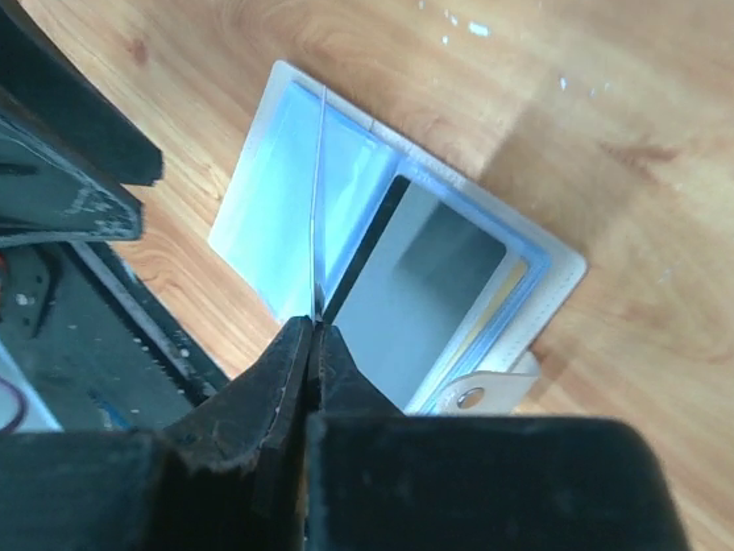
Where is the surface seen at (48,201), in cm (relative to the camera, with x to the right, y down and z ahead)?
(-9.4, -2.2, 16.1)

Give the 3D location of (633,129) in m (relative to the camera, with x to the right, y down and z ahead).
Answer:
(0.088, -0.048, 0.191)

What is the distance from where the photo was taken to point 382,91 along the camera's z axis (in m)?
0.235

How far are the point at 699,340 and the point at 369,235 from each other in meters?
0.123

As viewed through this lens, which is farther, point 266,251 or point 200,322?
point 200,322

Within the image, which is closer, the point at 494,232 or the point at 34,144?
the point at 34,144

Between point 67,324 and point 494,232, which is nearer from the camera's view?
point 494,232

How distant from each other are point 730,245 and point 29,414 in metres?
0.463

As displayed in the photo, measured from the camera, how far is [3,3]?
172mm

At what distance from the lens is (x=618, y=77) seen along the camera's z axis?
19.1cm

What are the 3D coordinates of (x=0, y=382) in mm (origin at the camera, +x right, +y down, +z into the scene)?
(-295, 86, 438)

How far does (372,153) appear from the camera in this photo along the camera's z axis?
233 mm

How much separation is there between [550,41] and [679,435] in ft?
0.468

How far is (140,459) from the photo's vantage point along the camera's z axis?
3.4cm

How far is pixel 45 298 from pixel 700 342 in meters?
0.383

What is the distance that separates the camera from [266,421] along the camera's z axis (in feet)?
0.264

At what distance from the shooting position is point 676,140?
185mm

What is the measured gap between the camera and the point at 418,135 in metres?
0.230

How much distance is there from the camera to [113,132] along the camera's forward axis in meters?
0.198

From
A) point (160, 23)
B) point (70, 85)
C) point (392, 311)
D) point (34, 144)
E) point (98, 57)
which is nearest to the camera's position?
point (34, 144)

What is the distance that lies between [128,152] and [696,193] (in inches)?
7.68

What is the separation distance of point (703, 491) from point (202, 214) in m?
0.250

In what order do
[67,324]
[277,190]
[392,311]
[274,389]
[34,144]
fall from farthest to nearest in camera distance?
[67,324] → [277,190] → [392,311] → [34,144] → [274,389]
